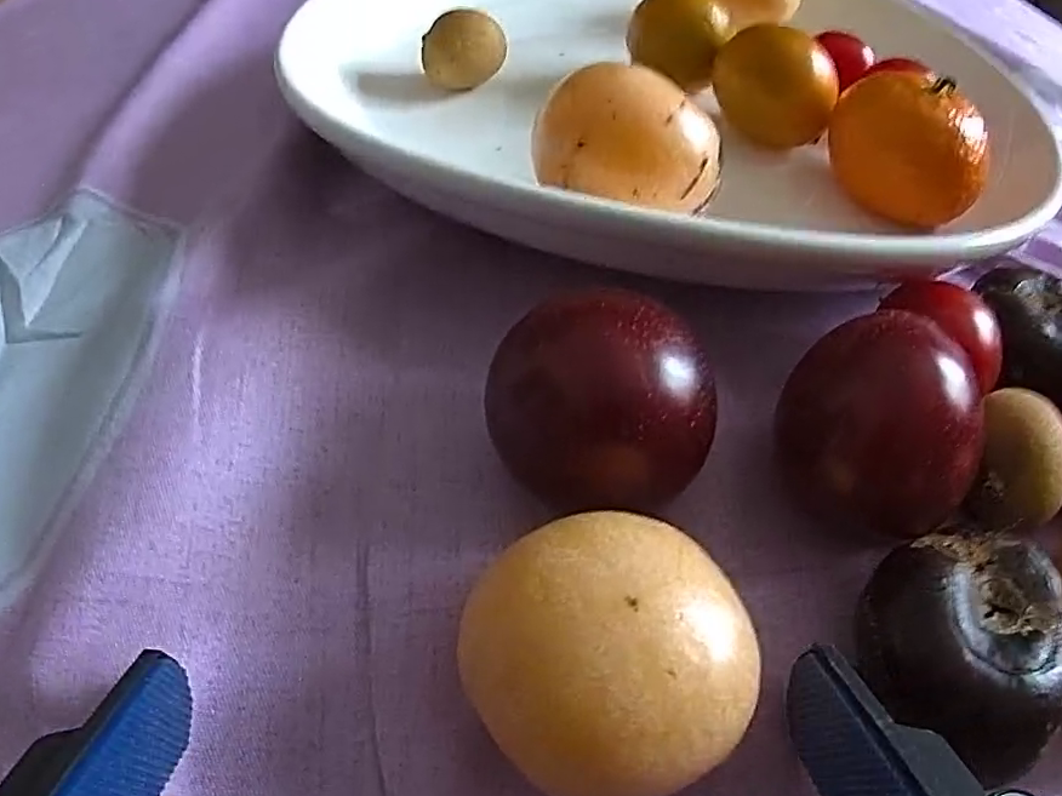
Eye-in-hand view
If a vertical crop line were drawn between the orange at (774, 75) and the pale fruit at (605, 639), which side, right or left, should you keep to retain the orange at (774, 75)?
right
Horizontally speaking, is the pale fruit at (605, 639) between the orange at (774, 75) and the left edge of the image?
yes
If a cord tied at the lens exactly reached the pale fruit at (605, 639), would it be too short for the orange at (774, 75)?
yes
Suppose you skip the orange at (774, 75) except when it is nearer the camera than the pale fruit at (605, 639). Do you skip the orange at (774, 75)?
yes
